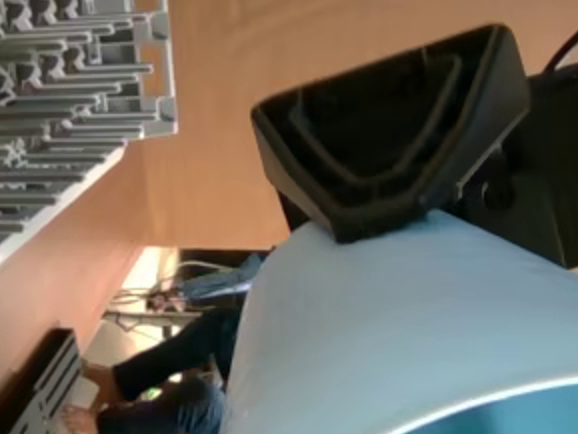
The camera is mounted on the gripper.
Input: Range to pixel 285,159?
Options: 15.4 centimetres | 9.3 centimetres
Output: 15.4 centimetres
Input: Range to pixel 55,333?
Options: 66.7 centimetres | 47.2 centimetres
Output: 66.7 centimetres
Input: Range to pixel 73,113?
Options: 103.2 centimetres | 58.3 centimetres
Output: 58.3 centimetres
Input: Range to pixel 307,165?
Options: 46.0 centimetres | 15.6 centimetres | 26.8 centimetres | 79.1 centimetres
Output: 15.6 centimetres
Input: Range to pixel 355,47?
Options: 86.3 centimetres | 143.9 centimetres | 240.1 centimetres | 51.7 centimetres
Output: 86.3 centimetres
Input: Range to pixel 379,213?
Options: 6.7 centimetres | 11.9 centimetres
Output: 11.9 centimetres
